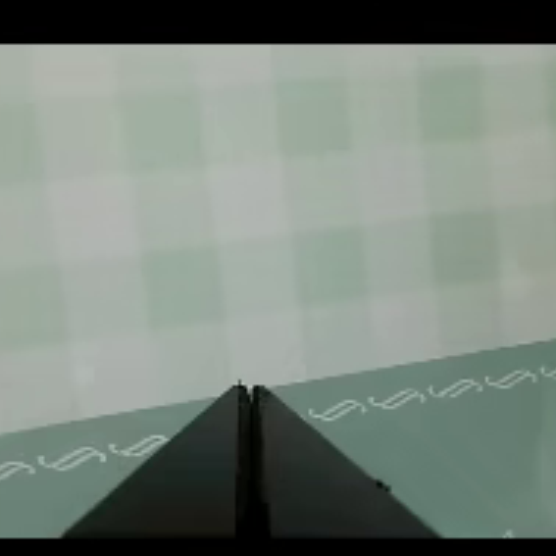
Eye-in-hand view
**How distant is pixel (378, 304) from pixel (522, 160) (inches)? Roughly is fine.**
It comes to 5 in.

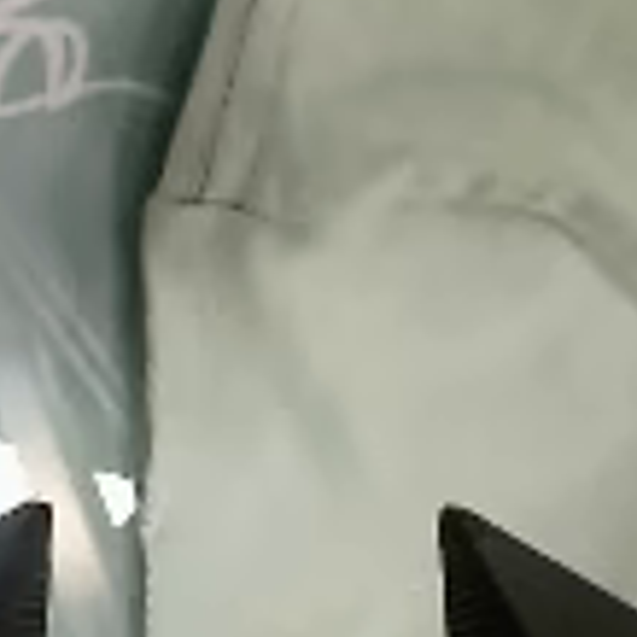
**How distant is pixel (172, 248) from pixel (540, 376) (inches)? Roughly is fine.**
It comes to 4 in.

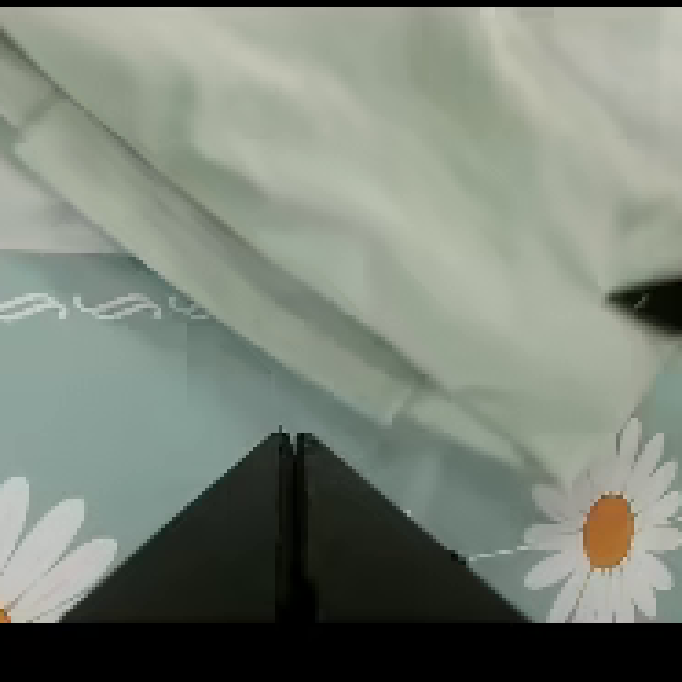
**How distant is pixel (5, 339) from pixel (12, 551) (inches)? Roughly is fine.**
It comes to 3 in.

